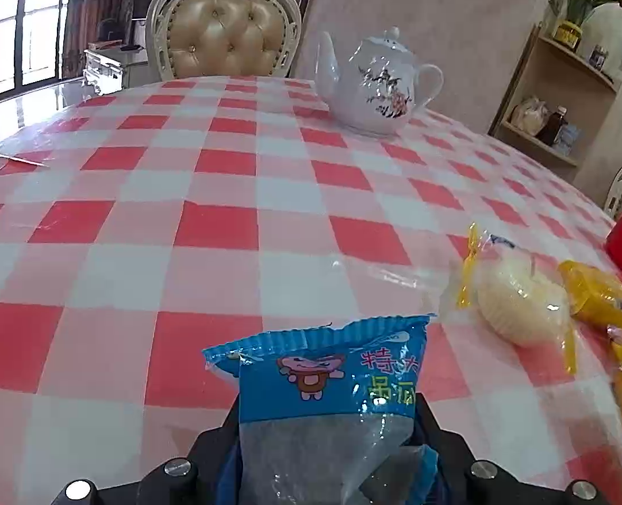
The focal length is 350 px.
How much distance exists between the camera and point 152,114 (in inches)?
15.79

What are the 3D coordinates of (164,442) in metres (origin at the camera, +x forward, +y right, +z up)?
(0.118, -0.060, -0.073)

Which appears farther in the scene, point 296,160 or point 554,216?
point 554,216

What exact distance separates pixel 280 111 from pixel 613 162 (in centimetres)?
123.6

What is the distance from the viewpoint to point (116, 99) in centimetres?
44.6

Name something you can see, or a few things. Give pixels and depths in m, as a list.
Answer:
- white cake [518,297]: 0.195 m
- table [116,233]: 0.210 m
- blue packet [329,418]: 0.087 m

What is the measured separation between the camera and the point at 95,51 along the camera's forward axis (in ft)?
8.858

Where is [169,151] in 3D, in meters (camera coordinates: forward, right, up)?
(0.318, -0.136, 0.102)

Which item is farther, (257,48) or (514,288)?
(257,48)

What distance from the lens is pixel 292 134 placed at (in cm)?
41.9

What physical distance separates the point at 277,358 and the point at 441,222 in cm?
26.2

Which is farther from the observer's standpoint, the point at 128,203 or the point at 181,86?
the point at 181,86

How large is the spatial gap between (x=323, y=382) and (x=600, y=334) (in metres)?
0.317

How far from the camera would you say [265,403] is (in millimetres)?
94

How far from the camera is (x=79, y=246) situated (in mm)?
193

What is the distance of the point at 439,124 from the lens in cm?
70.2

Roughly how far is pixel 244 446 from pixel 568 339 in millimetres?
215

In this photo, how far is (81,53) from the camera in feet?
10.580
